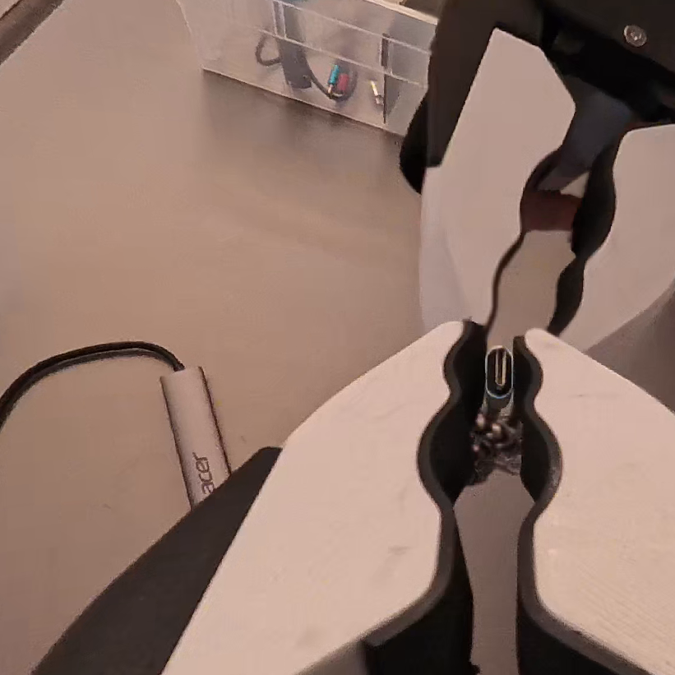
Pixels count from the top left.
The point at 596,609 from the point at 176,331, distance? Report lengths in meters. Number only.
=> 0.358
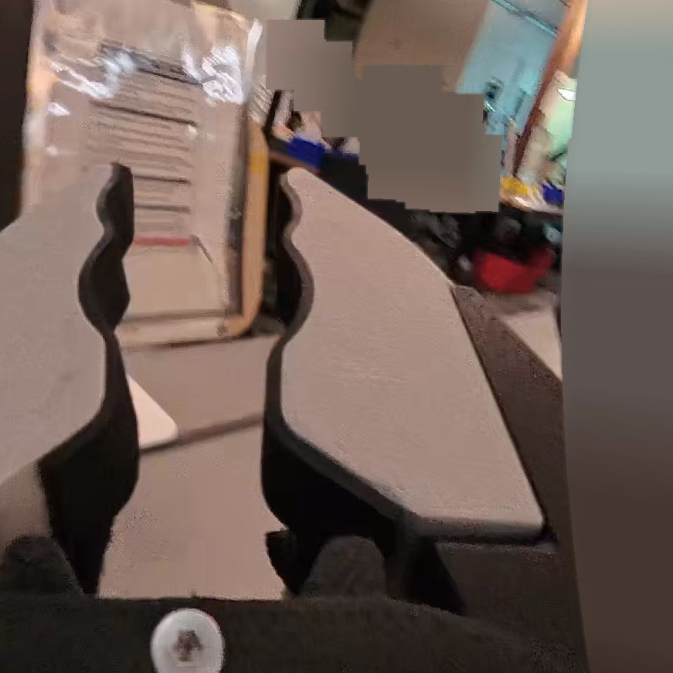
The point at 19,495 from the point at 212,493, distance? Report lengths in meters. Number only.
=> 0.573
